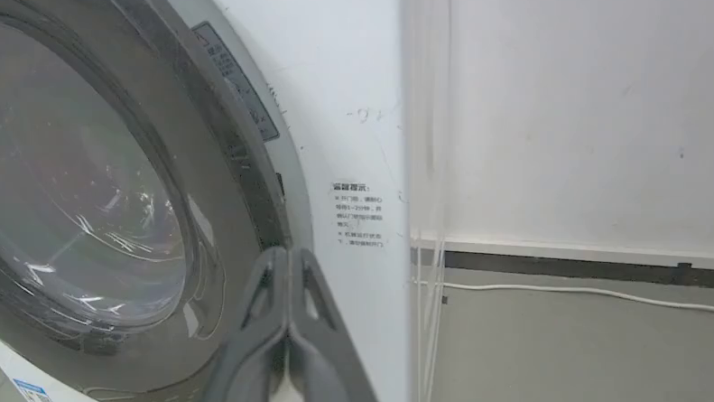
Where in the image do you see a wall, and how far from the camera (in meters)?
(605,77), 0.720 meters

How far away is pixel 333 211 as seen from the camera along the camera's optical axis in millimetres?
283

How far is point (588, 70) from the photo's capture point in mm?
720

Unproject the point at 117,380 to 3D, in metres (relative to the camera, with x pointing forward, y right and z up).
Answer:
(0.389, -0.233, -0.176)

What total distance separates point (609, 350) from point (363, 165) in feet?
2.251

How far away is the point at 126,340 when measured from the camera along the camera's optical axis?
0.382 m

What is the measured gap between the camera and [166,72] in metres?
0.206

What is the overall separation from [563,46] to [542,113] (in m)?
0.100

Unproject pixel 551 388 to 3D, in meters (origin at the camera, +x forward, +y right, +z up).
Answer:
(0.703, 0.292, -0.285)

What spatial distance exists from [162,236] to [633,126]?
0.703 meters

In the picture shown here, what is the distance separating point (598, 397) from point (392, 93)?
655 millimetres

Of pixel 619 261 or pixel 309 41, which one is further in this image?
pixel 619 261

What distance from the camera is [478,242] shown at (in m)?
0.897

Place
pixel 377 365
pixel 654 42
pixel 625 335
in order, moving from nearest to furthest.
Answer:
pixel 377 365
pixel 654 42
pixel 625 335

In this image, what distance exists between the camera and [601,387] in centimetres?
70.1

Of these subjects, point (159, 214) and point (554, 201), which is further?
point (554, 201)

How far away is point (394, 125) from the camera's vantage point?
24.6 cm

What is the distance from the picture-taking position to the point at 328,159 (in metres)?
0.266
